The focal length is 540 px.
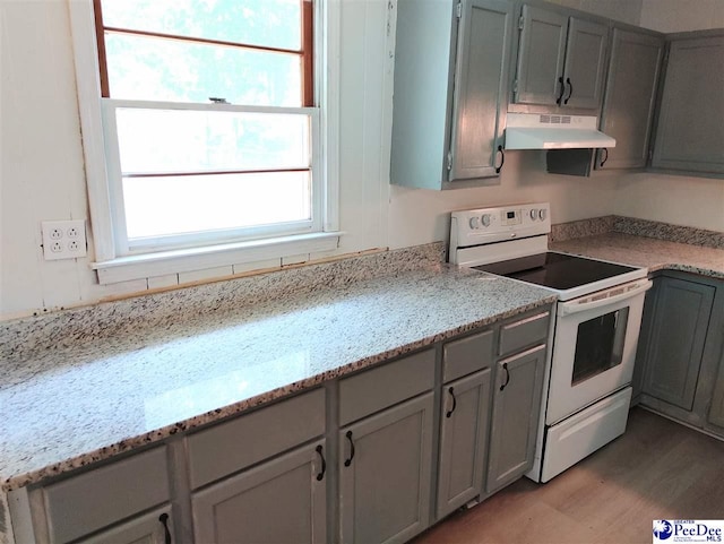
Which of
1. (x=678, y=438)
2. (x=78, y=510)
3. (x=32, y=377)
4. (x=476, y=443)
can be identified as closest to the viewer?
(x=78, y=510)

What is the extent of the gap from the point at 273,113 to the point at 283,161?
0.19m

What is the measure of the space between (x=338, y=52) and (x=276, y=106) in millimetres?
339

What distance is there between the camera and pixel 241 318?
6.35 feet

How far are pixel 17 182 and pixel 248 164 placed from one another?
75 centimetres

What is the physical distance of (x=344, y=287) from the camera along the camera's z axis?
2.32 m

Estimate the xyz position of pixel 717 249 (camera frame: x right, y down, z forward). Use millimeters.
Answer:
(2106, -134, 3211)

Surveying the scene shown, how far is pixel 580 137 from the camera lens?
2598 millimetres

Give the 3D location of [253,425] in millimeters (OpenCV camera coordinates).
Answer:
(-288, 410, 1446)

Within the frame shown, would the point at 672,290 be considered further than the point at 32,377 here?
Yes

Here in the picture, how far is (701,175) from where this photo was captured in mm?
3033

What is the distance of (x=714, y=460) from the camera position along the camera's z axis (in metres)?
2.72

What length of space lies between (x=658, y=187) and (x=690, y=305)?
3.13 ft

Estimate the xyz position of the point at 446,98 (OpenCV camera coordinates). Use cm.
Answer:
(33, -68, 213)

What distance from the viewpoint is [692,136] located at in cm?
304

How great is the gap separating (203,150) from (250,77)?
0.32 metres

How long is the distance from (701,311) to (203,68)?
2675 millimetres

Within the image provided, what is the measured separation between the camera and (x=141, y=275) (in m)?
1.80

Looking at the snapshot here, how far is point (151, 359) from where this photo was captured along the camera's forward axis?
1585mm

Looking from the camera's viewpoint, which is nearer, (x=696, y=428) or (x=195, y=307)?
(x=195, y=307)

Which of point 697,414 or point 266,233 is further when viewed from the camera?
point 697,414

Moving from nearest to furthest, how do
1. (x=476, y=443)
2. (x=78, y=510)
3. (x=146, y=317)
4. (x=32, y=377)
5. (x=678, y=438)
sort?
(x=78, y=510)
(x=32, y=377)
(x=146, y=317)
(x=476, y=443)
(x=678, y=438)

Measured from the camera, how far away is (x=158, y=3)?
1714mm
